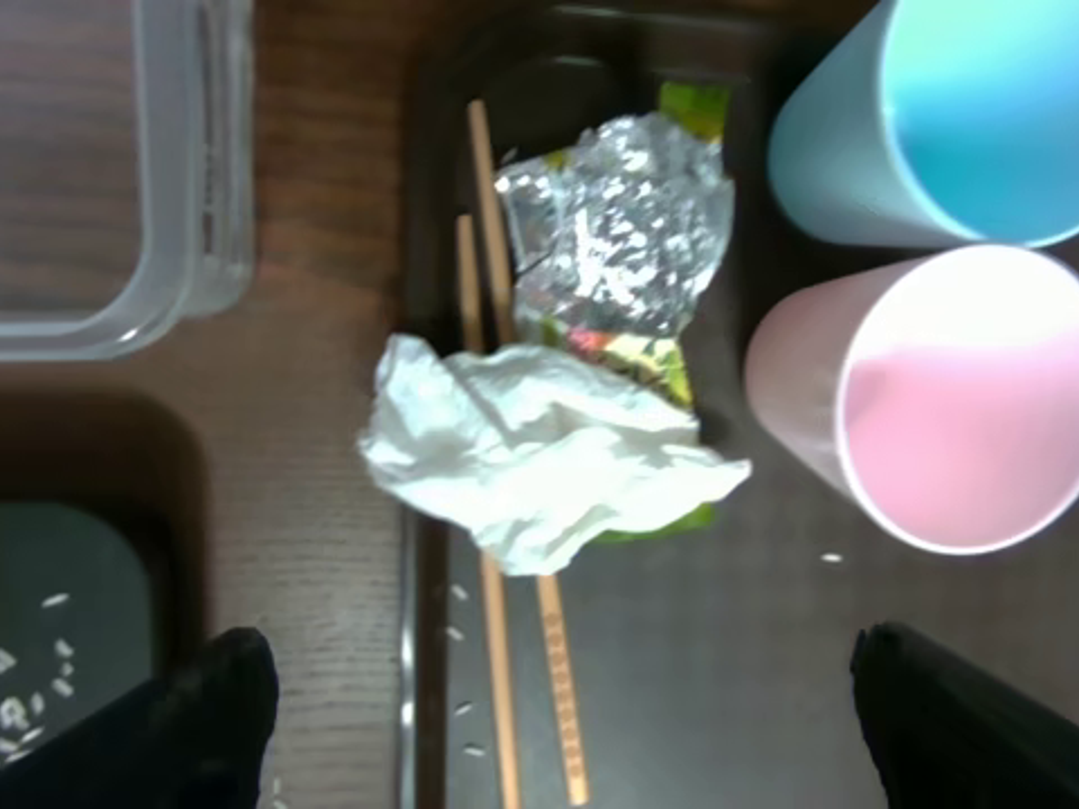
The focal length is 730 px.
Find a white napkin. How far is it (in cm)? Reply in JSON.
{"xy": [524, 446], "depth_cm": 20.9}
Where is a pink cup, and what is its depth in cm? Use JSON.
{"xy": [934, 367], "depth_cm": 21.1}
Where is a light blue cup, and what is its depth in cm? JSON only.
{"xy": [969, 126], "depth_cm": 22.1}
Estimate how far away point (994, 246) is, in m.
0.171
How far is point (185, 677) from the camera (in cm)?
7.6
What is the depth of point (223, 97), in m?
0.184
